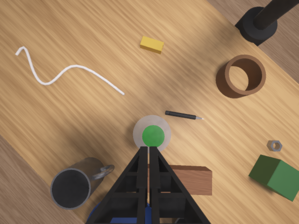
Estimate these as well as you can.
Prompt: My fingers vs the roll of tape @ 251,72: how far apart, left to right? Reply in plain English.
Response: The left-right offset of the roll of tape with respect to the end effector is 25.4 centimeters right.

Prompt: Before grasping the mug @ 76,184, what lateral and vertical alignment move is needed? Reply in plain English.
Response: For the TCP to aim directly at the mug @ 76,184, the required in-plane correction is 16.6 centimeters left and 21.1 centimeters down.

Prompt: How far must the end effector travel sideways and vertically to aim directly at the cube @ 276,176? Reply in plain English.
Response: In the wrist camera view, aligning the jaws with the cube @ 276,176 takes a move of 26.4 centimeters right and 16.7 centimeters down.

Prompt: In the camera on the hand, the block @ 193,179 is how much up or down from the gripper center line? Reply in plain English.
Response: The gripper's vertical error to the block @ 193,179, expressed in its own frame, is 18.4 centimeters down.

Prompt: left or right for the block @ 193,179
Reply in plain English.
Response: From the hand's current position, the block @ 193,179 is to the right.

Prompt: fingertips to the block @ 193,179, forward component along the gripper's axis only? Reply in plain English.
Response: Counting only the direction the gripper points, the block @ 193,179 is ahead of the jaw tips by 19.1 centimeters.

